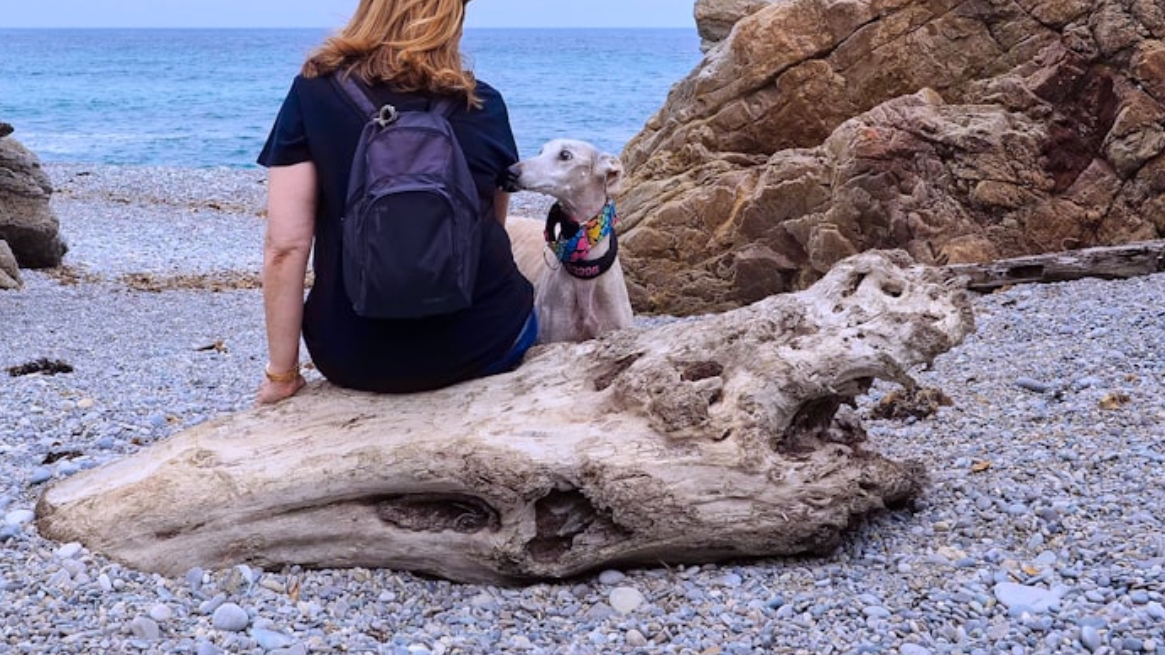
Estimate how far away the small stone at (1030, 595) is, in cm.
413.3
